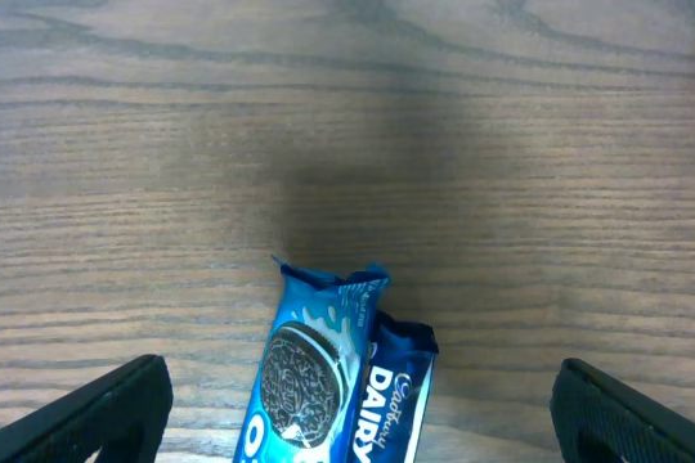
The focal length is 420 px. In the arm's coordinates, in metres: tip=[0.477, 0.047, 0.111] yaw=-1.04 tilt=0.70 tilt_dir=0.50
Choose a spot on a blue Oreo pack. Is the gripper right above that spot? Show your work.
Blue Oreo pack: at (301, 409)
Where the gripper would land: (351, 359)
Error right in the image ≈ -0.020 m
Error up in the image ≈ -0.020 m
Image right, in the arm's axes = (cos(yaw), sin(yaw)) = (cos(-1.04), sin(-1.04)) = (0.506, -0.862)
Image up, in the arm's axes = (-sin(yaw), cos(yaw)) = (0.862, 0.506)
Move = error right × image right + error up × image up = -0.020 × (0.506, -0.862) + (-0.020) × (0.862, 0.506) = (-0.027, 0.007) m
Goal = tip + move = (0.477, 0.047) + (-0.027, 0.007) = (0.450, 0.054) m
Length of the move = √((-0.027)² + 0.007²) = 0.028 m
Lined up (within 0.02 m)? 0.028 ≥ 0.02, so no
